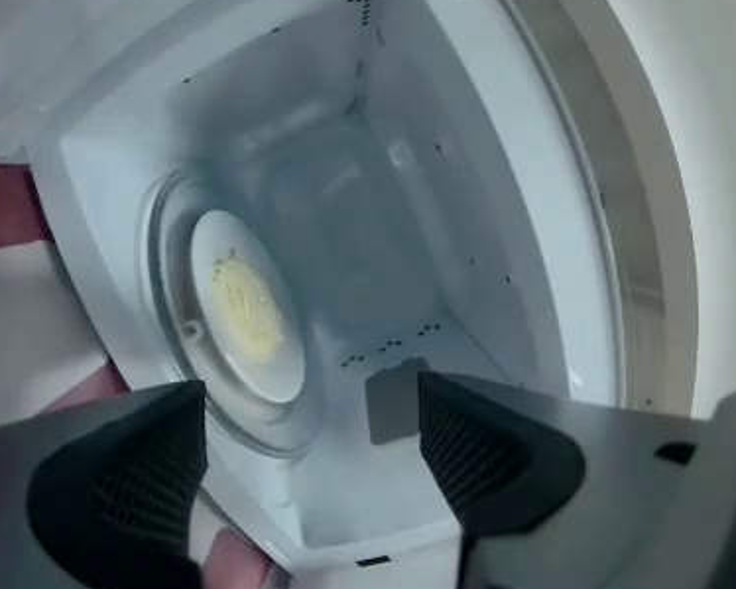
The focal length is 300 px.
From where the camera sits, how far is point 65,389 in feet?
0.330

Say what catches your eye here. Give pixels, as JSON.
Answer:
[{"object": "white plate", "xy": [250, 314]}]

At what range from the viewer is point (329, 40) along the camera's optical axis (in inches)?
5.17

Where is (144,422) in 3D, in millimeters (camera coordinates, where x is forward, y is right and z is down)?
(63, -55, 36)

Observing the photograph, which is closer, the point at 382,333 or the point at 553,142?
the point at 553,142

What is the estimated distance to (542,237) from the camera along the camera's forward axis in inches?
4.31

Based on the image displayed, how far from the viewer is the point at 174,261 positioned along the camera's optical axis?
0.154 meters

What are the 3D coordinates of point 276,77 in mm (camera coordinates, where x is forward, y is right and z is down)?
(157, -57, -142)

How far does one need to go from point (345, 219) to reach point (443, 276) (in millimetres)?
137

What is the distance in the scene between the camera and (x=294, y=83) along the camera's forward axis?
7.08 inches

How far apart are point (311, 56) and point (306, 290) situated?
0.910ft

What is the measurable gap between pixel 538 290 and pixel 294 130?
0.961 feet

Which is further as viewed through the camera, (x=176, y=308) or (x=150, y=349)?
(x=176, y=308)

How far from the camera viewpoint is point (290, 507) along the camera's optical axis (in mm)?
192

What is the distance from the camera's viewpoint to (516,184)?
10.5 cm

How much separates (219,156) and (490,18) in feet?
0.873

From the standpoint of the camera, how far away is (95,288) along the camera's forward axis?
0.357 feet

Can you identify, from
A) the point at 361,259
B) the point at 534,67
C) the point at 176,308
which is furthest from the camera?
the point at 361,259
